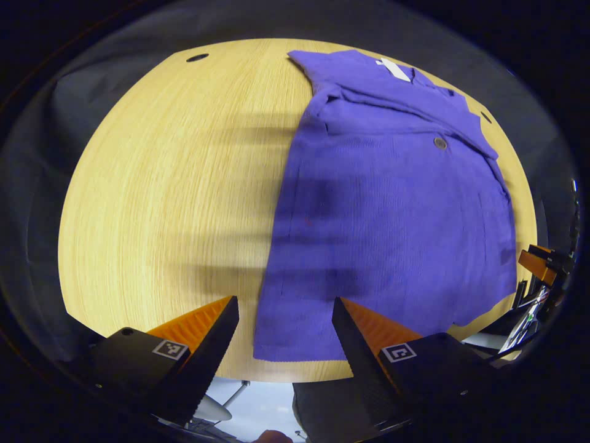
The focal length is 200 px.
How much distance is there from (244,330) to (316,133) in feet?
0.820

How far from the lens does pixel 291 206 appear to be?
0.603 feet

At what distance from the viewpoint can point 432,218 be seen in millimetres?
190

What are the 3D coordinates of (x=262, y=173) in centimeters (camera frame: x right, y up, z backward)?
(-3.3, 5.7, -19.6)

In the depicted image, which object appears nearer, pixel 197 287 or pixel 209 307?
pixel 209 307

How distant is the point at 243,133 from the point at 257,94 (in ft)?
0.265

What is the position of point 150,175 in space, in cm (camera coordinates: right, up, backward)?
(-17.7, 6.6, -18.8)

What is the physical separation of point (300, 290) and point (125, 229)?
221mm

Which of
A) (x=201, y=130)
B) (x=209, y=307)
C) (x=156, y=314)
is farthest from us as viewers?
(x=201, y=130)

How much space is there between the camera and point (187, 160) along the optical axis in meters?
0.196

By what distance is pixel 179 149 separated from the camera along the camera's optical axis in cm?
19.7

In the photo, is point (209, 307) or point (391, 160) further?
point (391, 160)

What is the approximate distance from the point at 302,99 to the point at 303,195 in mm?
155

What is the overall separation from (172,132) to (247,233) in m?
0.187

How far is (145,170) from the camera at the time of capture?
188 millimetres

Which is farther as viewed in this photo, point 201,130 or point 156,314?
point 201,130

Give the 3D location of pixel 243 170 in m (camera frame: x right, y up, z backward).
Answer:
(-0.054, 0.061, -0.197)

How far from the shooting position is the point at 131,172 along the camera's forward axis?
0.606 feet

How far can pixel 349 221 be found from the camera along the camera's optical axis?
182 millimetres

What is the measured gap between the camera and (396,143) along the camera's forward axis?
20.2 centimetres

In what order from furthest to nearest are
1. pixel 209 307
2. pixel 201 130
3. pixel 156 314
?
pixel 201 130 → pixel 156 314 → pixel 209 307

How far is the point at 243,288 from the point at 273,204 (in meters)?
0.098

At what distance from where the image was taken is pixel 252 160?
198 mm
